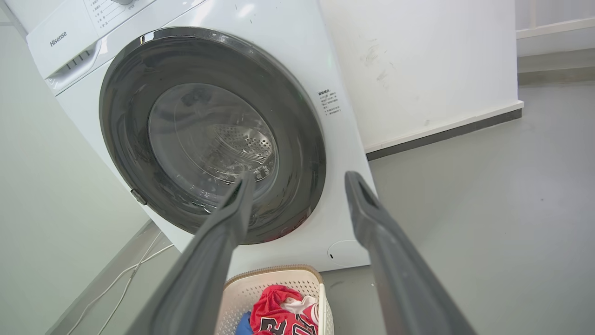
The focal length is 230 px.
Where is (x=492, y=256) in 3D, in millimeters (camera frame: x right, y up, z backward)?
(487, -229, -549)

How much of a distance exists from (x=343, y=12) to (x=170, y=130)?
29.07 inches

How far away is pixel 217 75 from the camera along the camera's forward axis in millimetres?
390

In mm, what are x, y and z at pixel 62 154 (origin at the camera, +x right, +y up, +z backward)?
(-1097, 46, -1038)

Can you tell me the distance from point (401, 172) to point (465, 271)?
47.6 centimetres

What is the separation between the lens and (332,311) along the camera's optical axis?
1.948 ft

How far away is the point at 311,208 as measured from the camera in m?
0.48

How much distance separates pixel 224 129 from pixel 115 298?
1.06 meters

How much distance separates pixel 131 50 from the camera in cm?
37.7

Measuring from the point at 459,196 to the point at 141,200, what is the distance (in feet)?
3.07

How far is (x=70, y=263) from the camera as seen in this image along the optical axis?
0.98 meters

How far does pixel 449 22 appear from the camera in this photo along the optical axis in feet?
2.66

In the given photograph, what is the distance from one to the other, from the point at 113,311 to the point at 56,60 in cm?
100.9

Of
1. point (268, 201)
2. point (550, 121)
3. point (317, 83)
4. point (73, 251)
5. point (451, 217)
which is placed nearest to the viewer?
point (317, 83)

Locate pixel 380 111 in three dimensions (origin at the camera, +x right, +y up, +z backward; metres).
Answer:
(0.370, 0.232, -1.005)

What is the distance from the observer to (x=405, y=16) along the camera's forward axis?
82.0 centimetres

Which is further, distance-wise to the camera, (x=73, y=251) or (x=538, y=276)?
(x=73, y=251)

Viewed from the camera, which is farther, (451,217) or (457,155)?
(457,155)

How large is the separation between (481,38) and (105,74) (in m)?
1.16

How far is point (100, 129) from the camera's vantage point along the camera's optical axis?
47.8 centimetres

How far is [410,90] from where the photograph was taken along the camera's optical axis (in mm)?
945

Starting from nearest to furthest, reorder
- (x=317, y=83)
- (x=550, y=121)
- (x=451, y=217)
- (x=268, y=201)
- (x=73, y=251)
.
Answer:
(x=317, y=83) → (x=268, y=201) → (x=451, y=217) → (x=550, y=121) → (x=73, y=251)
